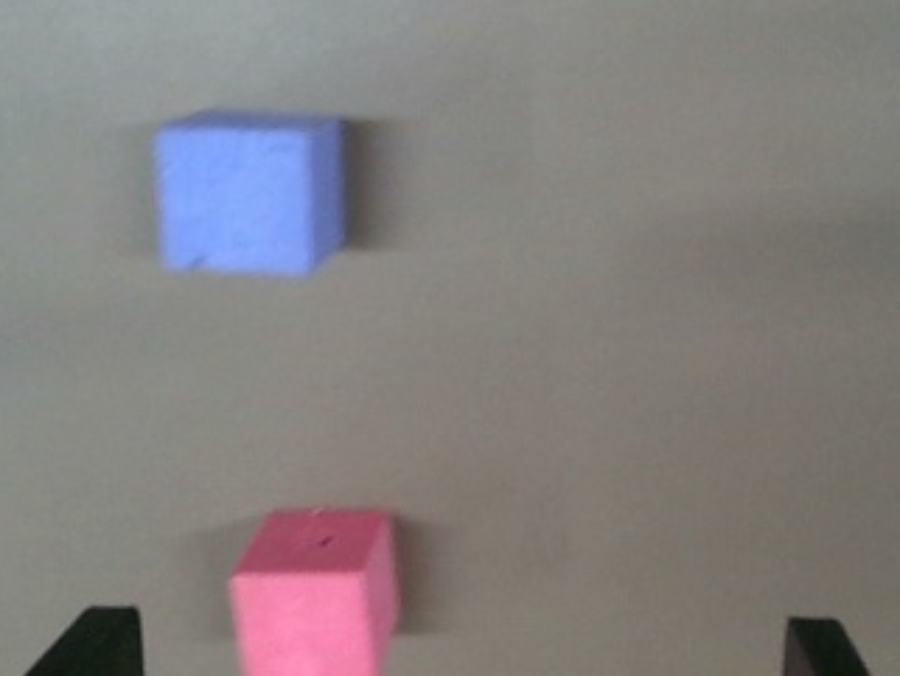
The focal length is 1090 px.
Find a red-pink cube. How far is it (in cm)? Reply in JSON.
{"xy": [315, 584], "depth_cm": 47.9}
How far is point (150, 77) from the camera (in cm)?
48.4
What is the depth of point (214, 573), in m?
0.547
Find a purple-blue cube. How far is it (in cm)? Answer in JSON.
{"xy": [248, 183], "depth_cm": 43.4}
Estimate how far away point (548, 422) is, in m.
0.516
